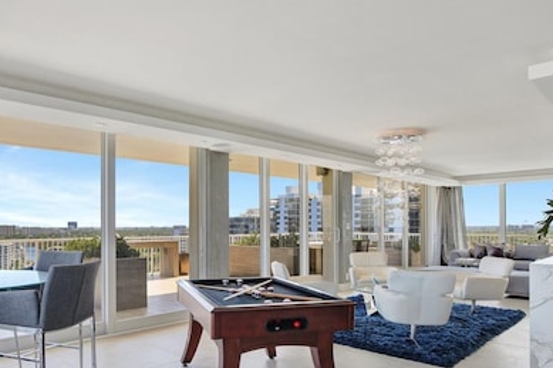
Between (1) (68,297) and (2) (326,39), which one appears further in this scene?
(2) (326,39)

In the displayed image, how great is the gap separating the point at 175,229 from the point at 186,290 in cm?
222

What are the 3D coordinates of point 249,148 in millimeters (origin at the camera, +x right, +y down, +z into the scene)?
(-400, -465, 5808)

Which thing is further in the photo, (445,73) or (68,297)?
(445,73)

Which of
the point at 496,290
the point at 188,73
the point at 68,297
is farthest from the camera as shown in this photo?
the point at 496,290

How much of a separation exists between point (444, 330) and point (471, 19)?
3.54 meters

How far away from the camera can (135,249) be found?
502 centimetres

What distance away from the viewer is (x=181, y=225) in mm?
5562

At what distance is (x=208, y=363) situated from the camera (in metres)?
3.70

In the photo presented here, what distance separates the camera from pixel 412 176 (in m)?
9.18

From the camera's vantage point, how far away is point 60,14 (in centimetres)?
243

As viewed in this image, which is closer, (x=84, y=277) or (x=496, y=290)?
(x=84, y=277)

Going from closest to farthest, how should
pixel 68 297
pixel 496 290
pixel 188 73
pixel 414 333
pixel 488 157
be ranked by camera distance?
pixel 68 297, pixel 188 73, pixel 414 333, pixel 496 290, pixel 488 157

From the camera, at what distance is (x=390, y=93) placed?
170 inches

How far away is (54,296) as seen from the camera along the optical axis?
223 centimetres

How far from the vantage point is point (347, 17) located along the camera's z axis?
8.92 ft

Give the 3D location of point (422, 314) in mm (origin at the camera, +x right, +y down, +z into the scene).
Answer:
(1448, 1338, 4341)

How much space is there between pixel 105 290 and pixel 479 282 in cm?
483

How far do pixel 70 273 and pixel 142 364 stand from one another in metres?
1.70

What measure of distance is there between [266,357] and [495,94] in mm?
3362

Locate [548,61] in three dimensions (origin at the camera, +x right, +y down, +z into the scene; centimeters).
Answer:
(196, -87, 352)

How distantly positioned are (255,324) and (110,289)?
2.76 metres

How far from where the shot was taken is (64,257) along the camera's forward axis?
3.11 m
